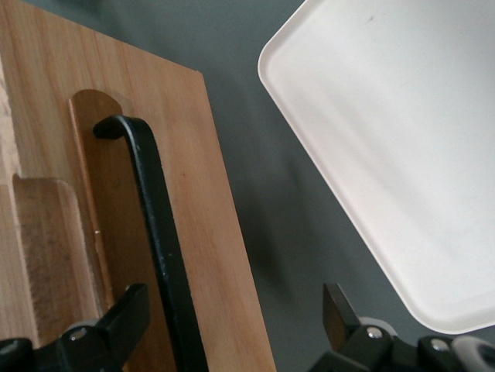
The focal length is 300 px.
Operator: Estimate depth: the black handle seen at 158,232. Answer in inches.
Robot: 5.0
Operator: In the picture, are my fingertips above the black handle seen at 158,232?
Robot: no
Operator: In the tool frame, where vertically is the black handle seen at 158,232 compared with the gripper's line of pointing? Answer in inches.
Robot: 1.4 up
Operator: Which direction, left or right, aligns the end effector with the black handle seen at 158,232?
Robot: left
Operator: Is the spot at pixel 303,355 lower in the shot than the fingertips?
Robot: yes
